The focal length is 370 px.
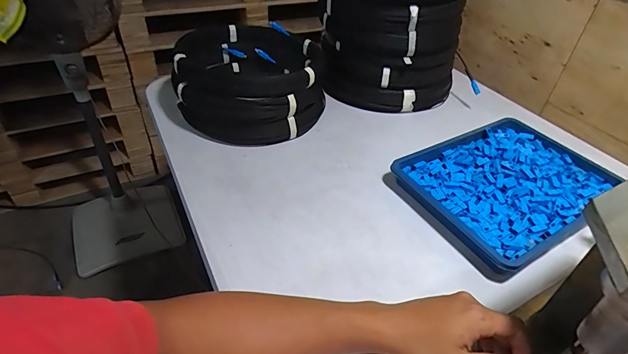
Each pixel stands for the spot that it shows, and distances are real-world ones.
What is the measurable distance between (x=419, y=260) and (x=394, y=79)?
38.7cm

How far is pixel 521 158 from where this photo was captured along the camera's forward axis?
64.0cm

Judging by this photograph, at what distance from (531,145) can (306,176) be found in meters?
0.41

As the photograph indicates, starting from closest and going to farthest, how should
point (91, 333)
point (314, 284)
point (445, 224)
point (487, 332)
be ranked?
point (91, 333) < point (487, 332) < point (314, 284) < point (445, 224)

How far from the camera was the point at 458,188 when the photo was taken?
0.60 meters

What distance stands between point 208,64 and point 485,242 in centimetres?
63.1

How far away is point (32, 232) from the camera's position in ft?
4.33

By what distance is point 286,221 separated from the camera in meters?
0.54

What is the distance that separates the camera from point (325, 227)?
0.53 m

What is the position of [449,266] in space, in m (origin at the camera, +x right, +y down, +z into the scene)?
(0.180, 0.119, 0.495)

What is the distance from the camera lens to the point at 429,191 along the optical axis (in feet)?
1.94

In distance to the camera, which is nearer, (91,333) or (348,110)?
(91,333)

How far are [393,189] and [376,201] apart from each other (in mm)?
43

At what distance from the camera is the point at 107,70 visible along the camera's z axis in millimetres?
1273

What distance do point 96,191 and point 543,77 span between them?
1.62 metres

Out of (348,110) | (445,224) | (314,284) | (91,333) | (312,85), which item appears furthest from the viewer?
(348,110)

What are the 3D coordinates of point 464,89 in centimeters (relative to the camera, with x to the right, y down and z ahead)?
(34.0, -19.7, 84.2)

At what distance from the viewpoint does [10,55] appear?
100.5 centimetres

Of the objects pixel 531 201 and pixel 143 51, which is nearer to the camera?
pixel 531 201

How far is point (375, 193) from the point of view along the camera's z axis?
605 mm

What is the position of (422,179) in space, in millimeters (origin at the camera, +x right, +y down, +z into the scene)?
(178, 4, 611)

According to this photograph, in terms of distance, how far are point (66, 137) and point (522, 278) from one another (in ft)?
4.83
